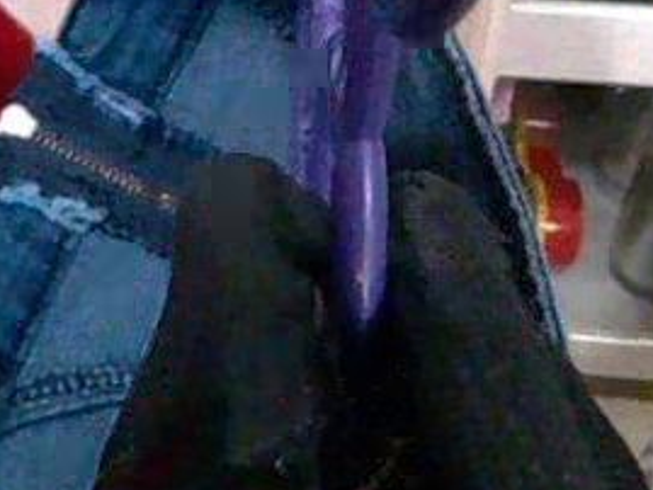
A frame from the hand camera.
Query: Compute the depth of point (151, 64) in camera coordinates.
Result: around 217 millimeters
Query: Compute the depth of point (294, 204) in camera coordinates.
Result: around 82 millimeters
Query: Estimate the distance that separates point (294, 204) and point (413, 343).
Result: around 16 millimeters
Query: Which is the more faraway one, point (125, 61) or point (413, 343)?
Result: point (125, 61)
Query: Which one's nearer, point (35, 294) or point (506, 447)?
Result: point (506, 447)
